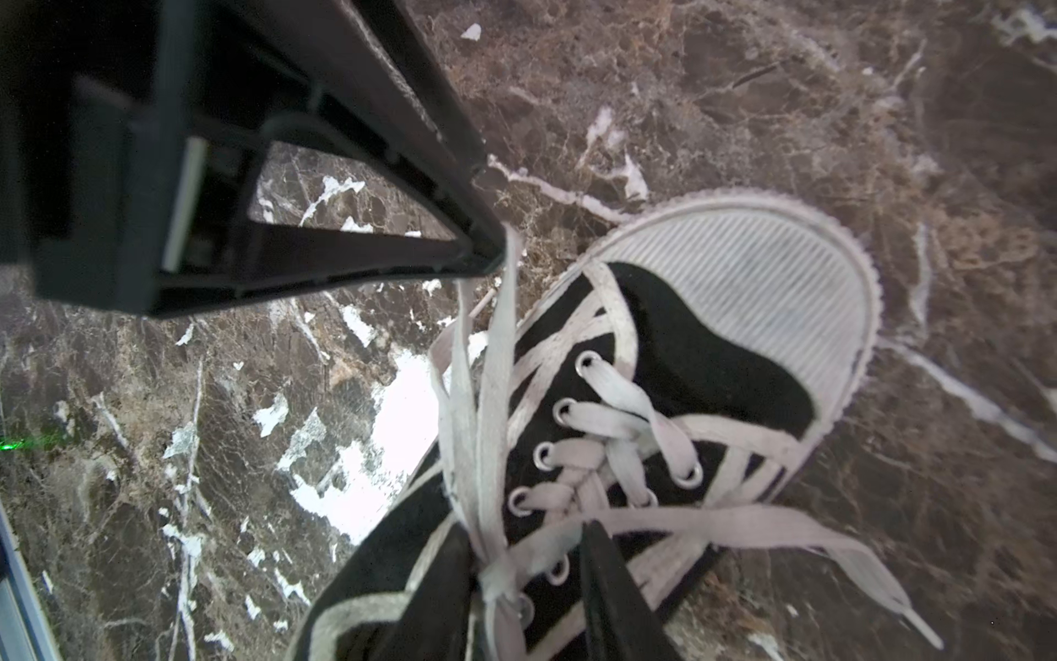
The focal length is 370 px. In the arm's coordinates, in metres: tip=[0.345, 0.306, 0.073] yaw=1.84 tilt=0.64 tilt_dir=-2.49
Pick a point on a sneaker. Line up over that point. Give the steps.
Sneaker: pixel (669, 384)
Spot straight below the gripper: (522, 544)
Error right in the picture: about 0.039 m
Error up in the picture: about 0.038 m
Picture right, in the arm's axes = (cos(yaw), sin(yaw)) = (cos(1.84), sin(1.84)) = (-0.266, 0.964)
Picture up, in the arm's axes = (-sin(yaw), cos(yaw)) = (-0.964, -0.266)
Move = error right * picture right + error up * picture up = 0.039 * (-0.266, 0.964) + 0.038 * (-0.964, -0.266) = (-0.047, 0.027) m
New position = tip + move = (0.345, 0.306) + (-0.047, 0.027) = (0.298, 0.333) m
Length of the move = sqrt((-0.047)^2 + 0.027^2) = 0.054 m
Lined up before the move (within 0.02 m)? 0.054 >= 0.02, so no
